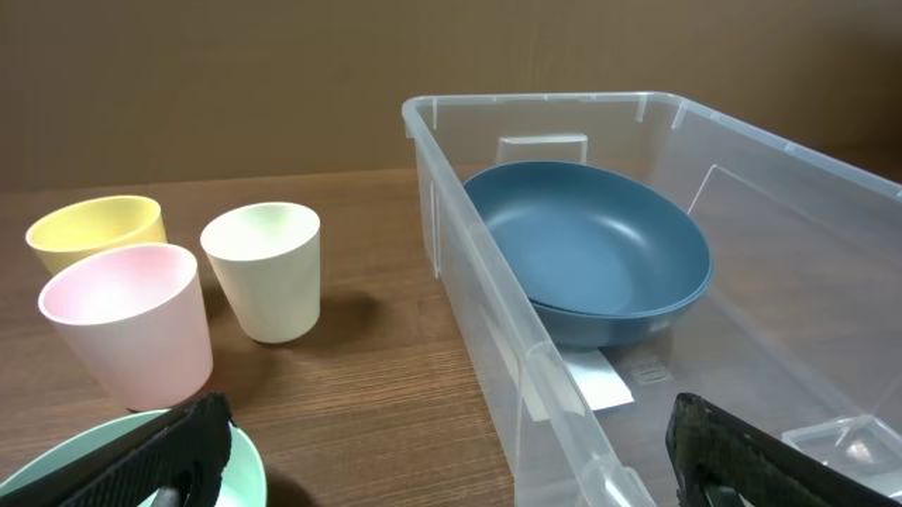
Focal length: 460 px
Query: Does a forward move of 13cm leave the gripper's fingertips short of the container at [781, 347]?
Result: yes
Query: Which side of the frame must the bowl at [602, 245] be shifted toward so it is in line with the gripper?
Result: left
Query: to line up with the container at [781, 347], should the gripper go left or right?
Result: right
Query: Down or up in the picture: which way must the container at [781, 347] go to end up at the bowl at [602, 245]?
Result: up
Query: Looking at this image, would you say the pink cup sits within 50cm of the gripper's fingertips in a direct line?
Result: yes
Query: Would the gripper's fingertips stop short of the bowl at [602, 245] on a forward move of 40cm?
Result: no
